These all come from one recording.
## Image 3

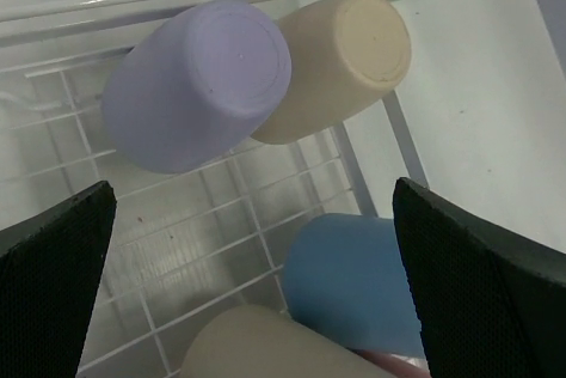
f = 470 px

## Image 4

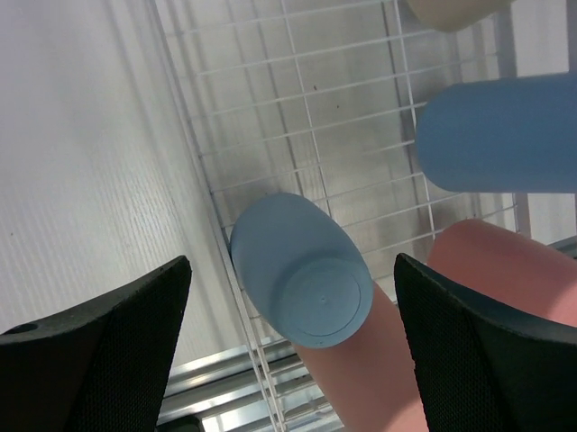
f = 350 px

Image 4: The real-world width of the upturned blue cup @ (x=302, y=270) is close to 6.1cm.
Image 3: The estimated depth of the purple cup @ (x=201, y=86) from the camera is 18.4cm.
